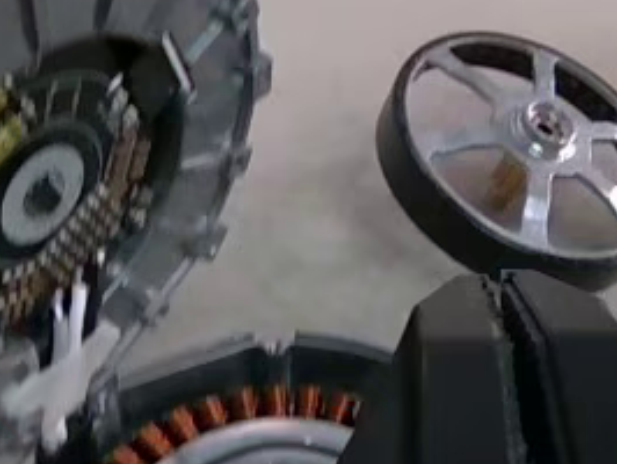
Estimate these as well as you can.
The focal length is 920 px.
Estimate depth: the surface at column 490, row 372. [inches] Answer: 2.7 in
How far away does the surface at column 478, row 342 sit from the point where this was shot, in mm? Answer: 73 mm
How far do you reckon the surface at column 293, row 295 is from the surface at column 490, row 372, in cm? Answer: 16.4 cm
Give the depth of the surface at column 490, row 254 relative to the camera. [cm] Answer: 20.3 cm
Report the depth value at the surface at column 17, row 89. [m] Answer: 0.117 m
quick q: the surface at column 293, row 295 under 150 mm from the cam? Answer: no
